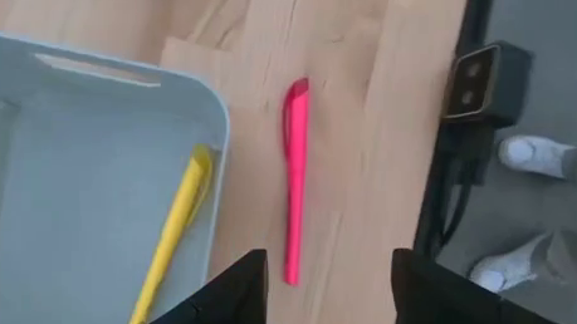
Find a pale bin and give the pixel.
(x=67, y=209)
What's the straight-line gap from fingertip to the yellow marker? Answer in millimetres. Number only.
173
